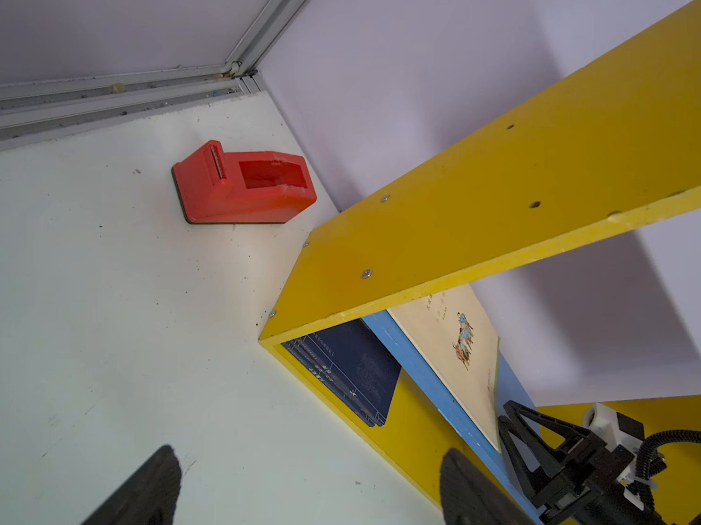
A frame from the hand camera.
Input: How far away along the pointing direction is the red tape dispenser at 245,195 from the gripper fingertips, in cm? A rough figure will do.
Output: 27 cm
Input: In the gripper's frame, what is the left/right and up/down move toward the red tape dispenser at 245,195, in cm? A rough figure will do.
Output: 7 cm to the left, 1 cm up
